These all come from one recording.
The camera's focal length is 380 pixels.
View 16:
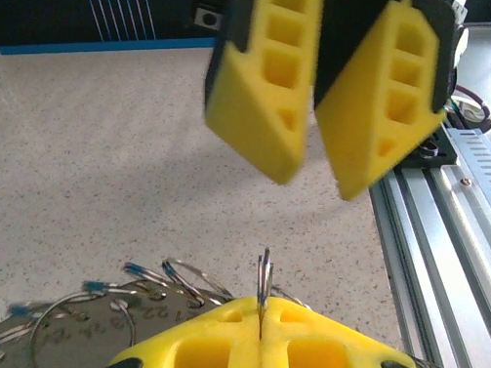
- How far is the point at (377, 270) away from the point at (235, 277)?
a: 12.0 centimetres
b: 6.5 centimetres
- a
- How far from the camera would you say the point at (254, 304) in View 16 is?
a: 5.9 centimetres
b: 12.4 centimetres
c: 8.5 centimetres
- c
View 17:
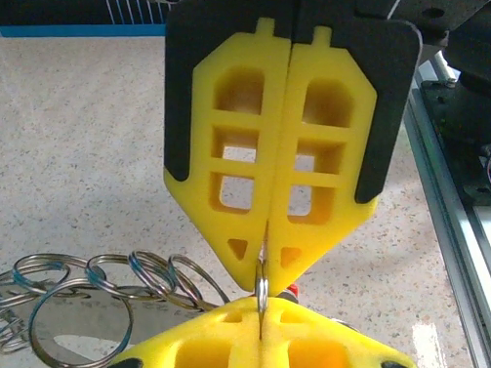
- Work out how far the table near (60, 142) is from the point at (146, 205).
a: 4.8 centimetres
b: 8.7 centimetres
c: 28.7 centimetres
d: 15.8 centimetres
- d
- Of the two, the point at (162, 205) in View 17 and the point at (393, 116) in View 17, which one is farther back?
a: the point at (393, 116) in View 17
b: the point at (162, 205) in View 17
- b
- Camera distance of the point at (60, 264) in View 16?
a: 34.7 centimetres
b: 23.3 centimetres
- a
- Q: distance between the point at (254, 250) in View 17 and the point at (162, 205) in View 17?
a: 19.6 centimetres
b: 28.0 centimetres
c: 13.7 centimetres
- b
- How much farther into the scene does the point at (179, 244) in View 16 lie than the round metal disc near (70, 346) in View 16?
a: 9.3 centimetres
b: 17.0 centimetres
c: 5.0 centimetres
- a
